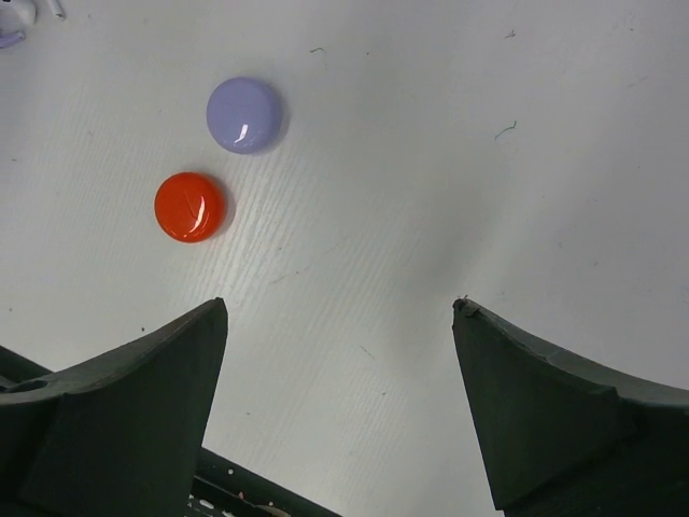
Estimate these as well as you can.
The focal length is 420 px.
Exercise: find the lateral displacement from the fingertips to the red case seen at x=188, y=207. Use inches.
About 4.1 inches to the left, I think.

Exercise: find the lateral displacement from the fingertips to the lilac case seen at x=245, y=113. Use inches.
About 2.5 inches to the left, I think.

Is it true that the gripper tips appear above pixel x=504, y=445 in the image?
Yes.

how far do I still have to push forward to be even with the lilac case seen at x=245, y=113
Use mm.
About 170 millimetres, forward only.

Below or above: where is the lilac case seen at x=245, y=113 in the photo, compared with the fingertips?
In the photo, the lilac case seen at x=245, y=113 is above the fingertips.

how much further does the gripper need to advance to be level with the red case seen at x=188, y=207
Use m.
Around 0.128 metres to go.

